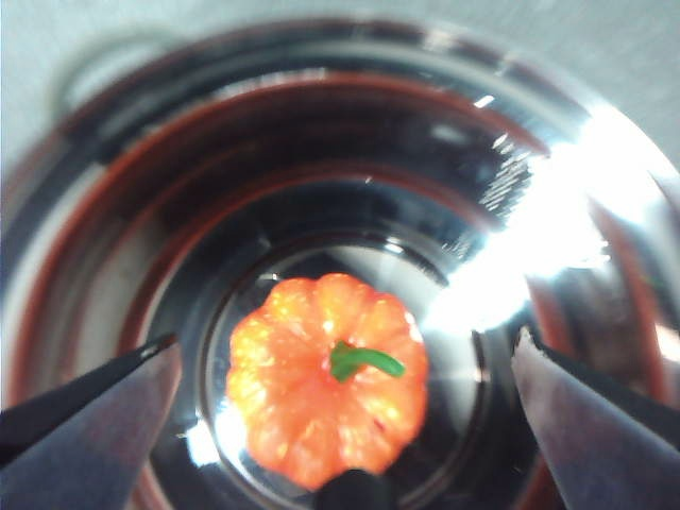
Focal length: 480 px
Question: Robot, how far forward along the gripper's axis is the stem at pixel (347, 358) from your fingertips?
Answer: Roughly 26 millimeters ahead of the tips.

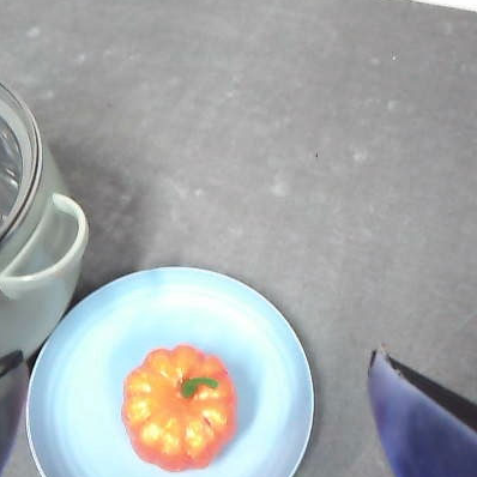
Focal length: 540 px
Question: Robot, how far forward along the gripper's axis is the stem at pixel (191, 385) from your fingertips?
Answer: Roughly 169 millimeters ahead of the tips.

